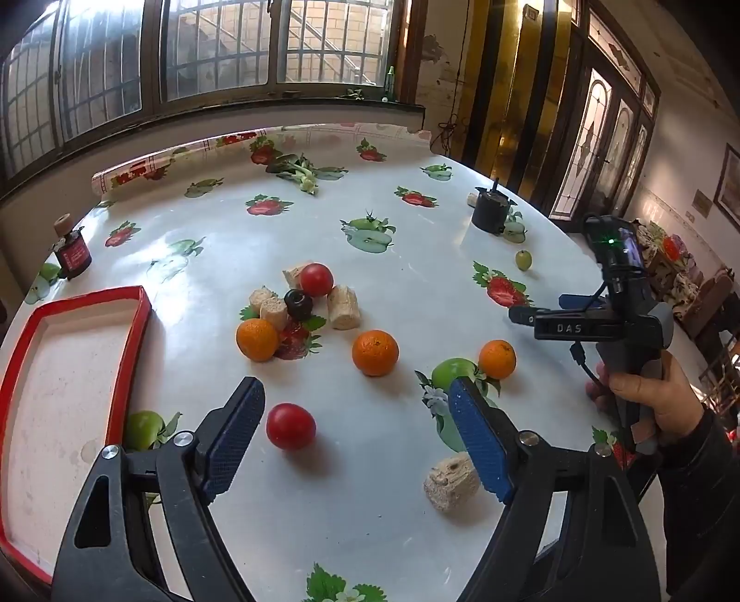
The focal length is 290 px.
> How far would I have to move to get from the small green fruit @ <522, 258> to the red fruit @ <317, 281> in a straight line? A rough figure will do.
29 cm.
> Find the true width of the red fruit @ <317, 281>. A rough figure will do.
3 cm.
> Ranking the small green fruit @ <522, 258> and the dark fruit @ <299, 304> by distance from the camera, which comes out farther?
The small green fruit.
